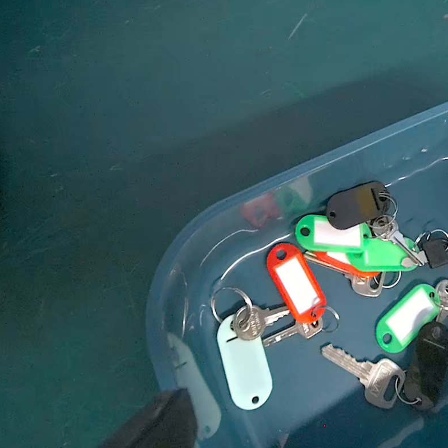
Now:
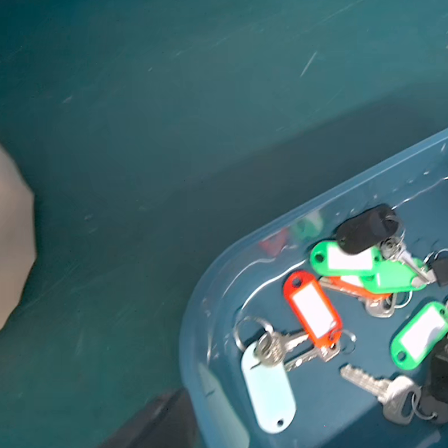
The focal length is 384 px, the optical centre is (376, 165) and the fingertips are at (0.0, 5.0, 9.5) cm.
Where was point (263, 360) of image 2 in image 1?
[241, 333]
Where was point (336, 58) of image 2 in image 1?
[327, 22]
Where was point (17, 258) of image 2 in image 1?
out of view
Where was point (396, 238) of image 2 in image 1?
[388, 216]
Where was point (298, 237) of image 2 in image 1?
[284, 210]
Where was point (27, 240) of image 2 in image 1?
out of view
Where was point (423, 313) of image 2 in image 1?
[412, 295]
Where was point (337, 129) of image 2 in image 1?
[328, 98]
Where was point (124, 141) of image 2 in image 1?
[95, 97]
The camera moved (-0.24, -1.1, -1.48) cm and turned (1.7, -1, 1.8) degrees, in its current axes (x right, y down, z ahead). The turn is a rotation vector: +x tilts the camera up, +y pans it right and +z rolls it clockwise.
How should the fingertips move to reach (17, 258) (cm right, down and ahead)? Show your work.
Match in image 1: out of view, so can't triangulate
Estimated depth ~ 20.2 cm
Right of the camera ~ -19.0 cm
Down from the camera ~ 4.5 cm
From the fingertips = (right, down, depth) - fingertips = (-19.0, 4.5, 20.2) - (0.0, 5.0, 9.5) = (-19.0, -0.5, 10.7) cm
Would closing now pinch that exact spot? no
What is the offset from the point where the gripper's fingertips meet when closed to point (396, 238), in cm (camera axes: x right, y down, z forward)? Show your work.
Match in image 1: (388, 216)
Lens distortion: small, but non-square pixels can throw off triangulation
Estimated depth ~ 26.4 cm
Right of the camera ~ 1.4 cm
Down from the camera ~ 4.7 cm
From the fingertips = (right, down, depth) - fingertips = (1.4, 4.7, 26.4) - (0.0, 5.0, 9.5) = (1.4, -0.3, 16.9) cm
Would closing now pinch that exact spot? no
